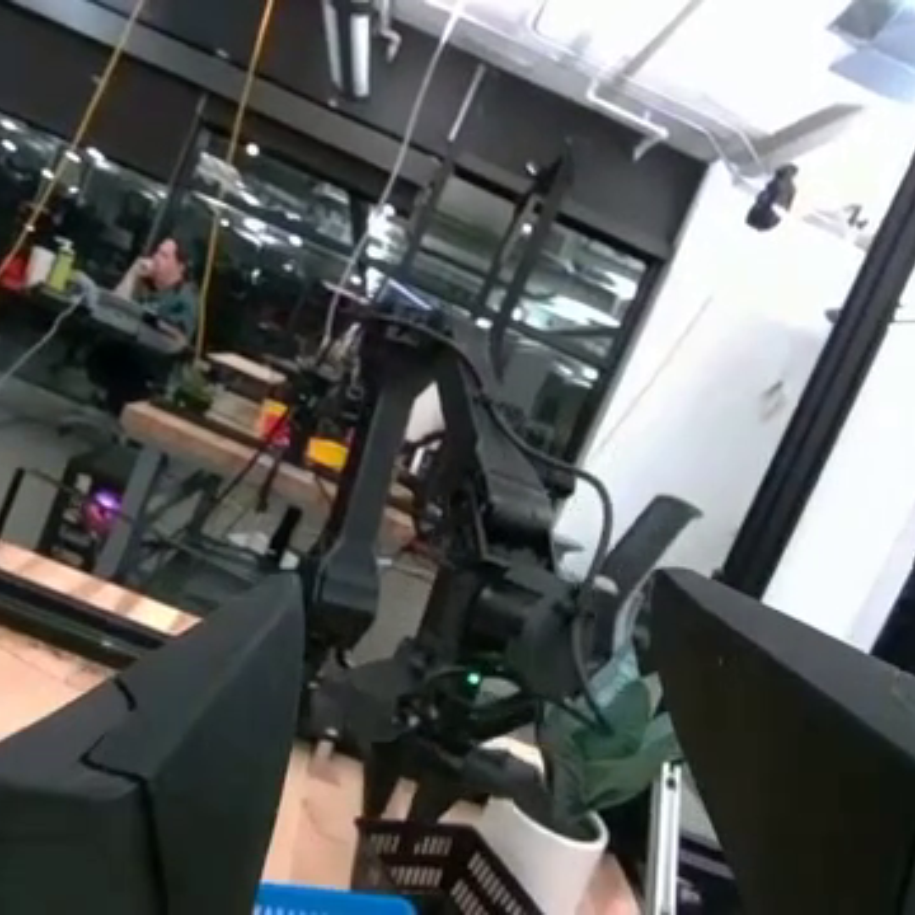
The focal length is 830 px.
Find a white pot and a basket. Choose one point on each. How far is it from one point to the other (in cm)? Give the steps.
White pot: at (552, 862), depth ≈ 64.9 cm
Basket: at (428, 862), depth ≈ 59.8 cm
Gap in the image plane ≈ 10.4 cm
Depth gap = 64.9 − 59.8 = 5.1 cm
Straight-line distance = √(gap in the image plane² + depth gap²) = √(10.4² + 5.1²) = 11.6 cm
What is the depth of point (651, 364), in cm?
460.9
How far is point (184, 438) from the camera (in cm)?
204.4
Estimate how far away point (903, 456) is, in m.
3.750
